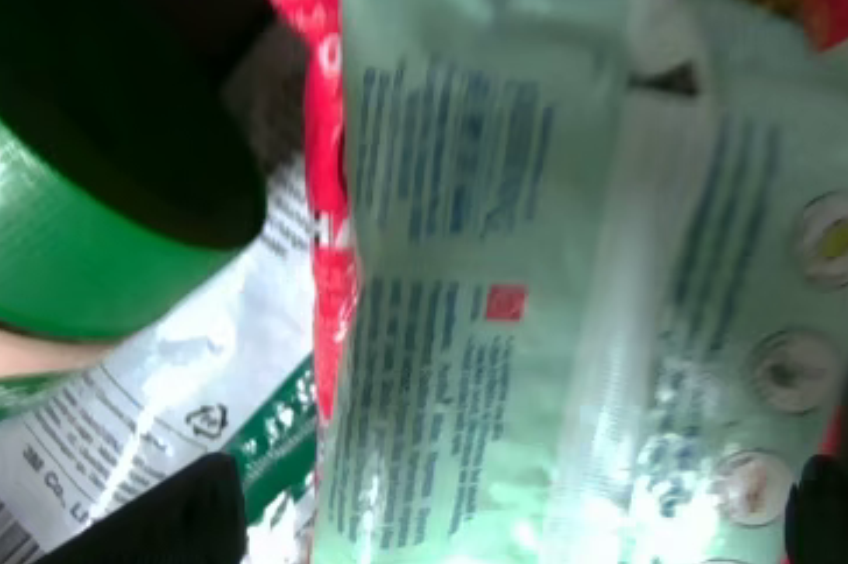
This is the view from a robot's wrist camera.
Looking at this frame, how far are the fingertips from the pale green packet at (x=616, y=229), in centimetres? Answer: 3.7
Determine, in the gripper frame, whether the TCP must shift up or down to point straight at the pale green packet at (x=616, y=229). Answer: up
